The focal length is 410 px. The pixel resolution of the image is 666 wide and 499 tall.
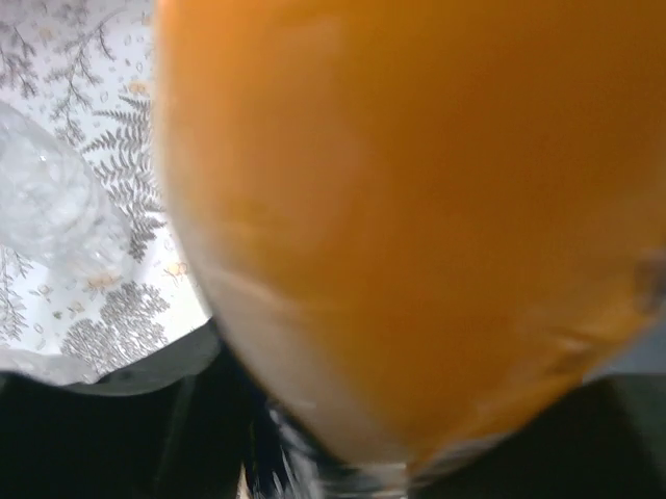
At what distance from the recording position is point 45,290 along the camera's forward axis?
313 millimetres

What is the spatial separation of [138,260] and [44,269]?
0.07 meters

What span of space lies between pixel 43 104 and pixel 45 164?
0.193ft

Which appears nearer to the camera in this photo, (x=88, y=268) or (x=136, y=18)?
(x=88, y=268)

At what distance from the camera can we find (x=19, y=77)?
0.36 m

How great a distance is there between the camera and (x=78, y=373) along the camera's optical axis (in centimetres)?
30.3

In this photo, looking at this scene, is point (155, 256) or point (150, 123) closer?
point (155, 256)

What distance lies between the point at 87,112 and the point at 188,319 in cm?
20.8

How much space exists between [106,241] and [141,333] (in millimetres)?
81

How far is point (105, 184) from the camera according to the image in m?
0.35

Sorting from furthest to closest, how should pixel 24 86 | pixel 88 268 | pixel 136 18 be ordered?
pixel 136 18 > pixel 24 86 > pixel 88 268

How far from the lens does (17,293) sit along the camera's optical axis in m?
0.31

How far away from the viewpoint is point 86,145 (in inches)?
13.87

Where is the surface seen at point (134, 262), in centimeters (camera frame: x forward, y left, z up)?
(33.4, 15.6, -0.8)

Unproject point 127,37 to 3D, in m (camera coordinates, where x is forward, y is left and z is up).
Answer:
(0.389, 0.191, 0.208)

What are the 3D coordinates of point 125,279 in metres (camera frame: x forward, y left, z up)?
(0.329, 0.162, -0.021)

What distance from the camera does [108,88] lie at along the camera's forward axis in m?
0.37

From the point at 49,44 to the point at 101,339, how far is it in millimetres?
277

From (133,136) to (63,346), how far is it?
187mm

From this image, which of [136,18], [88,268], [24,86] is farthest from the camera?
[136,18]

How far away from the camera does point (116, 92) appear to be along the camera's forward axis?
37.2cm

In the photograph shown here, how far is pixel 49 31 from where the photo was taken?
374mm

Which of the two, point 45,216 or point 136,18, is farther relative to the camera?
point 136,18
